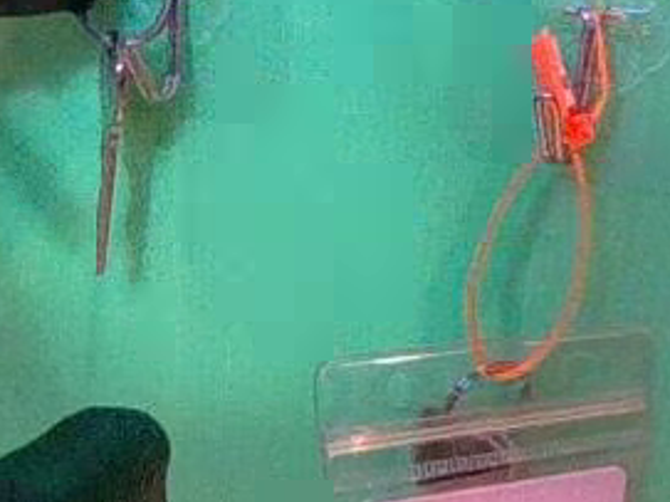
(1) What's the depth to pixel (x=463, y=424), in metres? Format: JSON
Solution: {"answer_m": 0.175}
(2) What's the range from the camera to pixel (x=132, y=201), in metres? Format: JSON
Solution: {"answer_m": 0.229}
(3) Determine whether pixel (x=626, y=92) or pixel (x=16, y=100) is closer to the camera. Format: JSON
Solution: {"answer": "pixel (x=626, y=92)"}
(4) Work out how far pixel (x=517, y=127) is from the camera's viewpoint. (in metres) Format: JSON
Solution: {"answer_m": 0.174}
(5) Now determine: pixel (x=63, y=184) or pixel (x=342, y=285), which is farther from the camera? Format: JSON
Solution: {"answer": "pixel (x=63, y=184)"}
